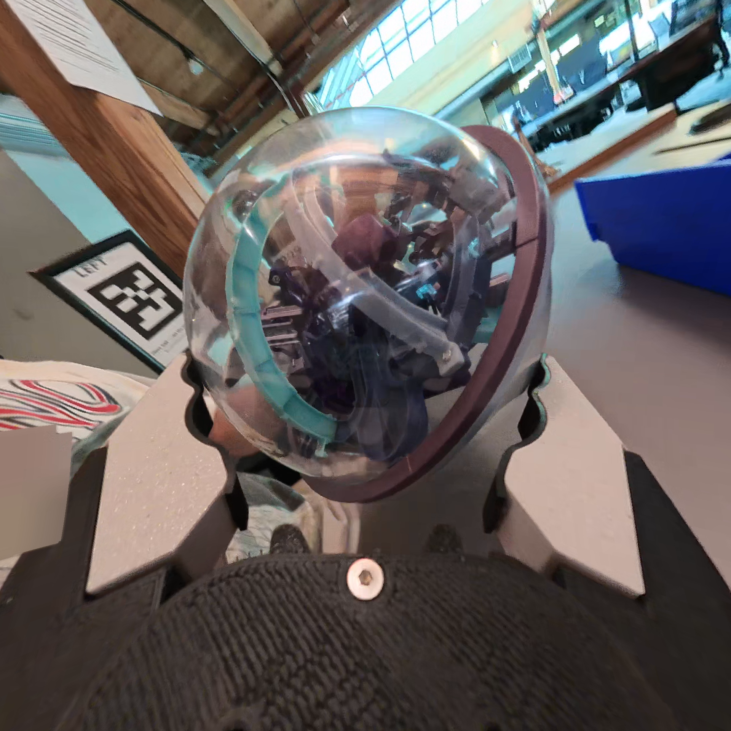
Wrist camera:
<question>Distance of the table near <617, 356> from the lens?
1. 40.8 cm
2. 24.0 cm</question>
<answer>2</answer>
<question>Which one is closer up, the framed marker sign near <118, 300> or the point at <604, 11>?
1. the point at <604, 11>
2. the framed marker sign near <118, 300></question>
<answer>2</answer>
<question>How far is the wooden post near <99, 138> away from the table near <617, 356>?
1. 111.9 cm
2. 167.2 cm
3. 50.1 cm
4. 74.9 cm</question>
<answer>1</answer>
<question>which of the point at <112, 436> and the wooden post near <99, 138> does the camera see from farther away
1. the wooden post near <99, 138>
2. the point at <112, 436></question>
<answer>1</answer>
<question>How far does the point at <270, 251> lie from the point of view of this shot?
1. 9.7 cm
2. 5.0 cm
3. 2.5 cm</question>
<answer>1</answer>
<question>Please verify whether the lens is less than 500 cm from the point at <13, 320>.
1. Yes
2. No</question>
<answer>1</answer>
